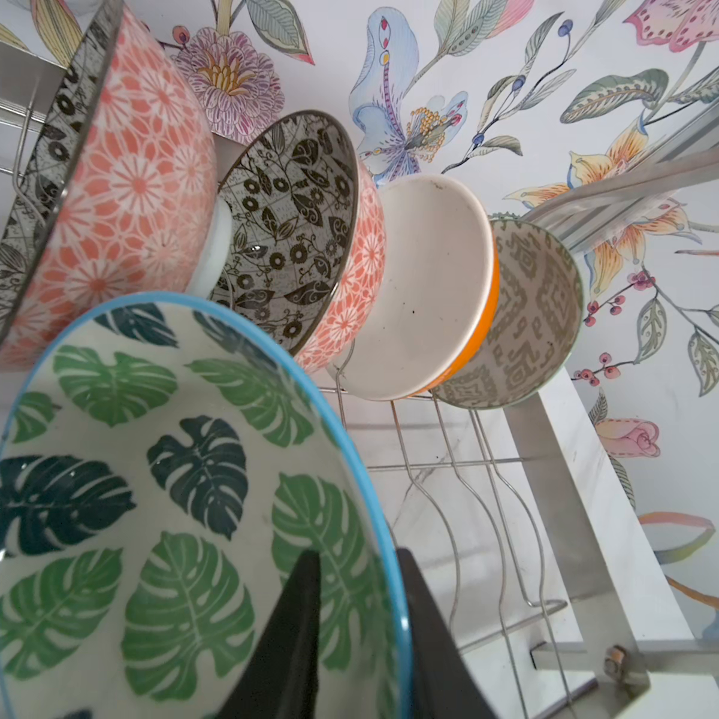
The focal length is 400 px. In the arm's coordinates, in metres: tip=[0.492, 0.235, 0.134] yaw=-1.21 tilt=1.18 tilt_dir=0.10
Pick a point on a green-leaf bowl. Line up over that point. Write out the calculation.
Green-leaf bowl: at (164, 499)
Where the gripper would land: (213, 615)
Error right in the image ≈ -0.040 m
Error up in the image ≈ 0.021 m
Image right, in the arm's axes = (cos(yaw), sin(yaw)) = (cos(-1.21), sin(-1.21)) = (0.353, -0.936)
Image up, in the arm's axes = (-sin(yaw), cos(yaw)) = (0.936, 0.353)
Move = error right × image right + error up × image up = -0.040 × (0.353, -0.936) + 0.021 × (0.936, 0.353) = (0.006, 0.045) m
Target = tip + move = (0.492, 0.235) + (0.006, 0.045) = (0.498, 0.280) m
Length of the move = √(0.006² + 0.045²) = 0.045 m
Lined up to begin with (within 0.02 m)? 0.045 ≥ 0.02, so no
